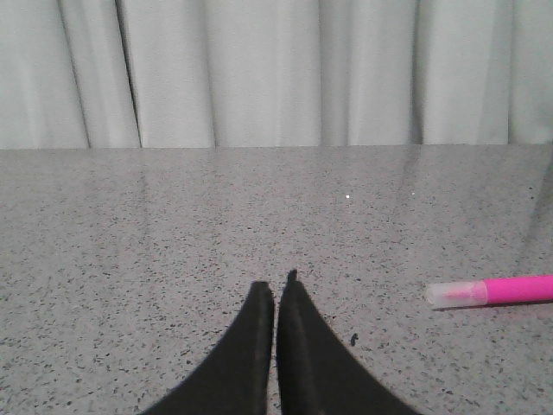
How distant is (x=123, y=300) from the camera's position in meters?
0.283

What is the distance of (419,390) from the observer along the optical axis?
0.214 meters

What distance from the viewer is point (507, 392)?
213 millimetres

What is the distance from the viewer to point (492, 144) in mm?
648

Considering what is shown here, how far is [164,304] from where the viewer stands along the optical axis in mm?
277

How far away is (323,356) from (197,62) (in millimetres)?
562

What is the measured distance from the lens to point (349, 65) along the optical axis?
609 millimetres

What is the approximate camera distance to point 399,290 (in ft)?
0.958

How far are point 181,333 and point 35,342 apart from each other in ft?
0.268

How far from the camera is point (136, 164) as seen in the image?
0.555 metres

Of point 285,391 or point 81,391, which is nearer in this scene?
point 285,391

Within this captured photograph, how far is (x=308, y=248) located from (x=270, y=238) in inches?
1.36

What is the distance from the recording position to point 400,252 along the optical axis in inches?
13.48

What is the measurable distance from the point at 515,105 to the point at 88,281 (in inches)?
25.80

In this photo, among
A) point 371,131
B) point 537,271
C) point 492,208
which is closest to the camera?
point 537,271

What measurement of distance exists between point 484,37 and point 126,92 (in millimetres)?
495

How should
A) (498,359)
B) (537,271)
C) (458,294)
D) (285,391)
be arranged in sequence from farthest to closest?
(537,271) > (458,294) > (498,359) > (285,391)

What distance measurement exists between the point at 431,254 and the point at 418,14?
0.413m

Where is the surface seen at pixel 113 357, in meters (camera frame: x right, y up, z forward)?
(-0.089, -0.091, 0.235)

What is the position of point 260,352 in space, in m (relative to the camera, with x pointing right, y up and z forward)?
(-0.003, -0.030, 0.079)

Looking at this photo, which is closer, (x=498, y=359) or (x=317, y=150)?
(x=498, y=359)

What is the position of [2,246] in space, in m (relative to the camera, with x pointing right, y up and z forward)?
(-0.225, -0.046, 0.352)
